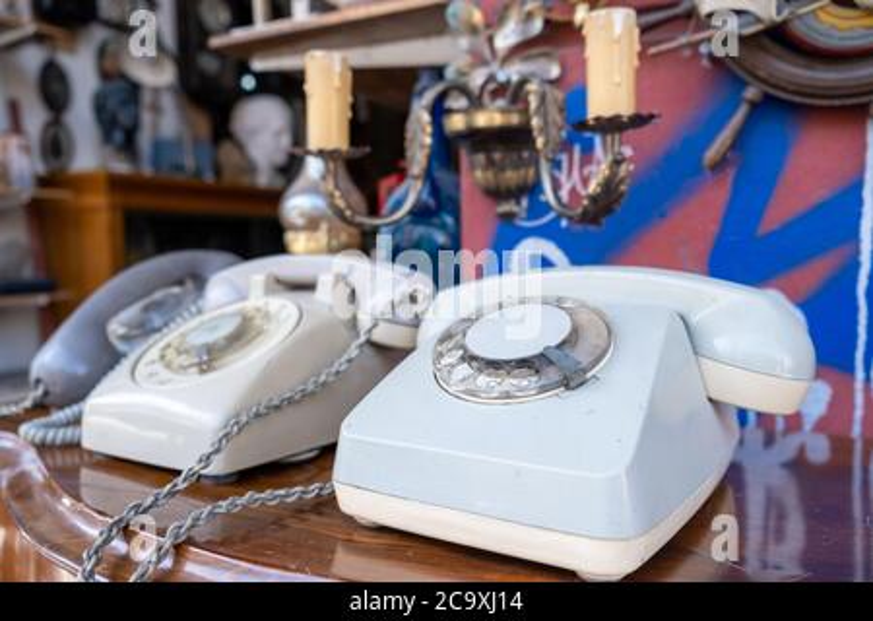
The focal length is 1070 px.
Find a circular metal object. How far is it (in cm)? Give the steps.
Position in the image: (530, 365)
Edge pixels: (435, 371), (612, 334)
Apparent size = √((612 − 435)² + (371 − 334)²) = 181 px
True size ≈ 8.8 cm
Depth = focal length × true size ÷ apparent size = 1070 × 8.8 ÷ 181 = 52.0 cm
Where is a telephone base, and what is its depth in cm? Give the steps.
Position in the image: (524, 536)
Edge pixels: (342, 509), (668, 540)
Apparent size = √((668 − 342)² + (540 − 509)²) = 327 px
True size ≈ 13.9 cm
Depth = focal length × true size ÷ apparent size = 1070 × 13.9 ÷ 327 = 45.5 cm
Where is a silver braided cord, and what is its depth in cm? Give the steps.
Position in the image: (214, 451)
Edge pixels: (78, 575), (373, 330)
Apparent size = √((373 − 78)² + (575 − 330)²) = 383 px
True size ≈ 19.8 cm
Depth = focal length × true size ÷ apparent size = 1070 × 19.8 ÷ 383 = 55.3 cm
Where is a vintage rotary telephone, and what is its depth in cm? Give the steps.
Position in the image: (551, 420)
Edge pixels: (86, 554), (808, 344)
Apparent size = √((808 − 86)² + (554 − 344)²) = 752 px
True size ≈ 34.7 cm
Depth = focal length × true size ÷ apparent size = 1070 × 34.7 ÷ 752 = 49.4 cm
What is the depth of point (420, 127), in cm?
73.5
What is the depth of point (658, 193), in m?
0.765
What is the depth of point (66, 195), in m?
2.011
